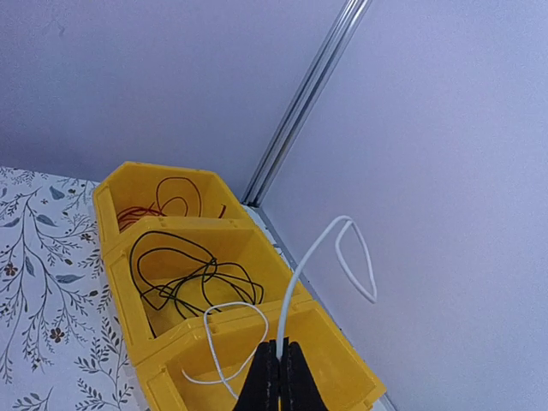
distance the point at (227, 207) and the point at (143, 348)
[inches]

8.8 inches.

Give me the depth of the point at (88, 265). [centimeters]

27.2 centimeters.

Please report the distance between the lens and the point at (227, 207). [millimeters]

386 millimeters.

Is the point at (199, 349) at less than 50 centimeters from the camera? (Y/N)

Y.

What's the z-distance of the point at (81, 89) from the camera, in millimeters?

358 millimeters.

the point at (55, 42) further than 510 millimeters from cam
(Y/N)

N.

